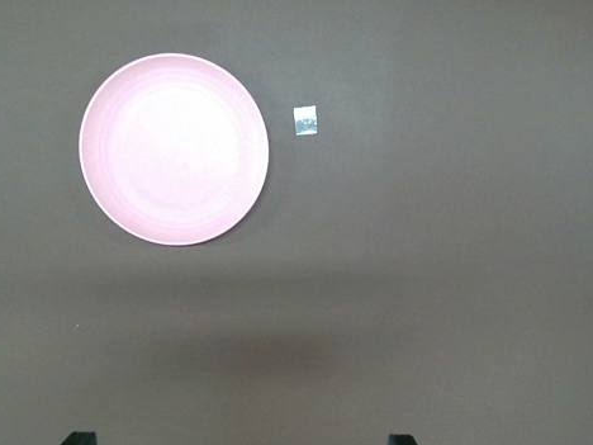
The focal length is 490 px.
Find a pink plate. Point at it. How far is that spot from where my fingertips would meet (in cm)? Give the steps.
Where the fingertips would meet: at (244, 444), depth: about 16.4 cm
Pink plate: at (174, 138), depth: about 53.4 cm
Ahead = object depth - fingertip depth = 53.4 - 16.4 = 37.0 cm
Right of the fingertips: about -9.9 cm
Down from the fingertips: about -19.3 cm
Total distance = sqrt(ahead^2 + right^2 + down^2) = sqrt(37.0^2 + (-9.9)^2 + (-19.3)^2) = 42.9 cm
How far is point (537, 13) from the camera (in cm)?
53.2
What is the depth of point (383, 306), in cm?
57.8
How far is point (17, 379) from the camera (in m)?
0.577
